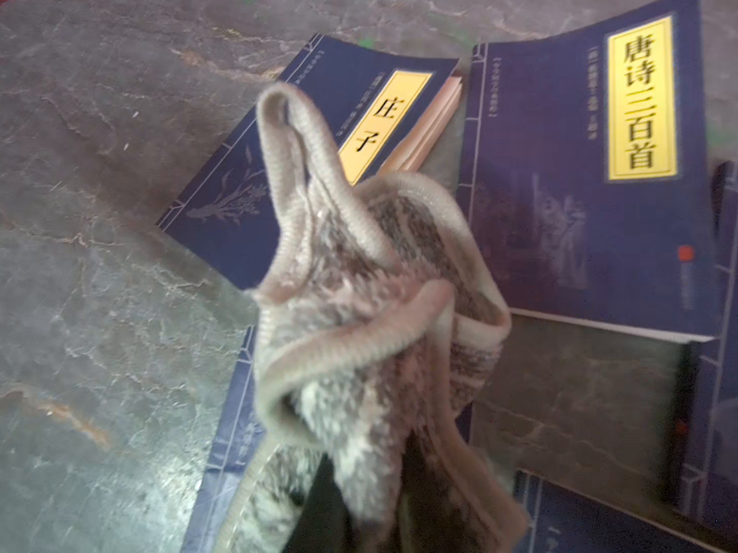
**Question:** Someone directly behind the camera, looking where it looks, wants to face the book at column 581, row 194. Should they turn right or left?
**Answer:** Right

**Question:** Is the claim 'the book is not on the left side of the photo' correct?
**Answer:** Yes

